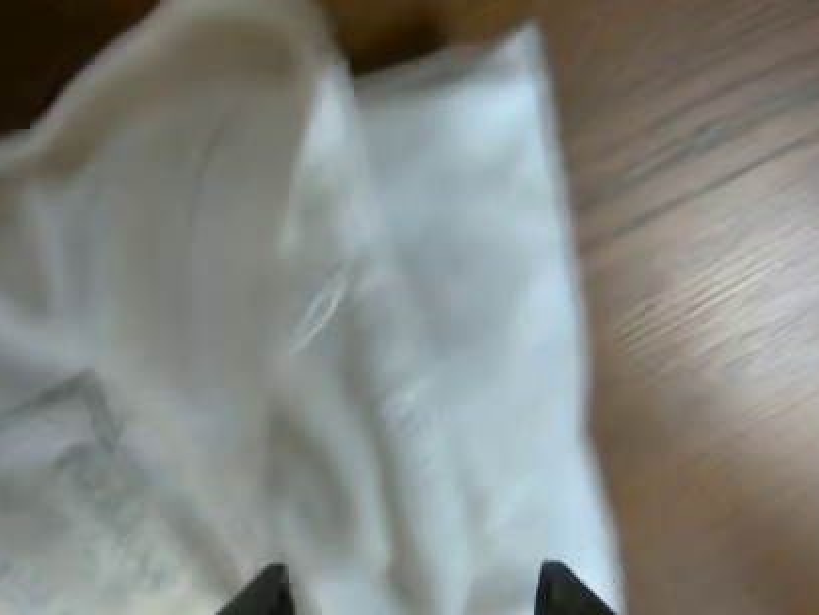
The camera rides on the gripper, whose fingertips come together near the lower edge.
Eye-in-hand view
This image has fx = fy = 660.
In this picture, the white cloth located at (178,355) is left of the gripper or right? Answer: left
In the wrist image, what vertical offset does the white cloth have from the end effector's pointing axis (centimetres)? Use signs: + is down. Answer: -0.8
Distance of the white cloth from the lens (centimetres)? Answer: 15.1
